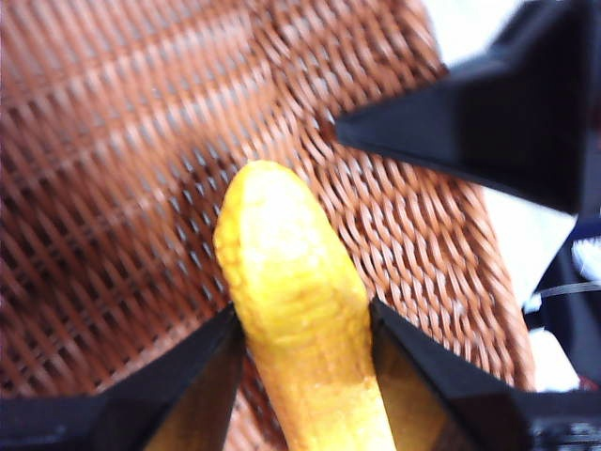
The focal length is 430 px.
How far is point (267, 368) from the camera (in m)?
0.162
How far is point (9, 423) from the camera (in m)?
0.068
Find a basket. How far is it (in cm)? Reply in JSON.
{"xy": [138, 103], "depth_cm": 18.1}
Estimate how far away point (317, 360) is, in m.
0.159
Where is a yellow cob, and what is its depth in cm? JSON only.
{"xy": [297, 290], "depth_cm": 15.3}
